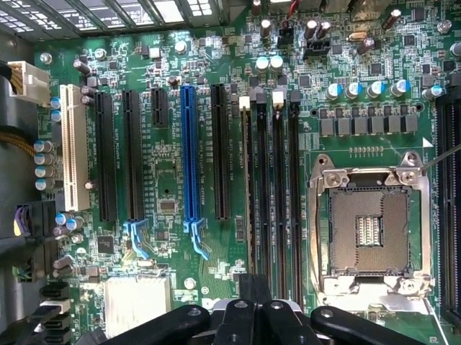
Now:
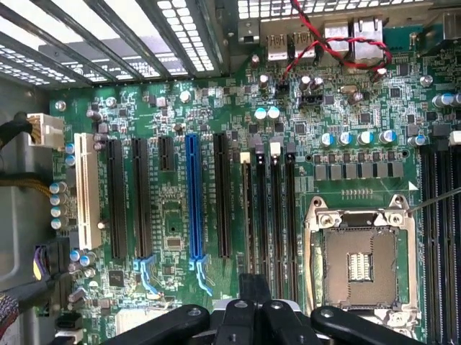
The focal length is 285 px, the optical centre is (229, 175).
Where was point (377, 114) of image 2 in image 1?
[389, 64]
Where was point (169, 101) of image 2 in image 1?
[163, 53]
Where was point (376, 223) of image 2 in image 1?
[387, 183]
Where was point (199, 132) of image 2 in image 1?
[195, 85]
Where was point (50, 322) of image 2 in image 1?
[34, 290]
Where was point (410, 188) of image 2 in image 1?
[425, 145]
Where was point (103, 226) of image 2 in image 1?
[91, 186]
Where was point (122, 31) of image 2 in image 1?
out of view
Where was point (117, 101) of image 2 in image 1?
[107, 53]
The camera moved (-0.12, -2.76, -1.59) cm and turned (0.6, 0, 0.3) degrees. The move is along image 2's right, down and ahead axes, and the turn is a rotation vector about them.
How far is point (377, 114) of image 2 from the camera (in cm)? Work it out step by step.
In image 1: (389, 64)
Lens distortion: small
Without the rotation = (389, 64) rotated by (-0.6, 0, -0.3) degrees = (388, 67)
Shift in y = 67 - 114 = -47 px
Pixels from centre = 67 - 175 = -108 px
Depth = (focal length · move down - pixels from centre · move ahead) / shift = (285 · (-2.76) - (-108) · (-1.59)) / (-47) = (-786.6 - 171.72) / (-47) = -958.32 / (-47) = 20.4 cm
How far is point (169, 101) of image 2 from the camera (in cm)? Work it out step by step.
In image 1: (163, 53)
Lens distortion: small
Without the rotation = (163, 53) rotated by (-0.6, 0, -0.3) degrees = (163, 57)
Shift in y = 57 - 101 = -44 px
Pixels from centre = 57 - 175 = -118 px
Depth = (focal length · move down - pixels from centre · move ahead) / shift = (285 · (-2.76) - (-118) · (-1.59)) / (-44) = (-786.6 - 187.62) / (-44) = -974.22 / (-44) = 22.1 cm
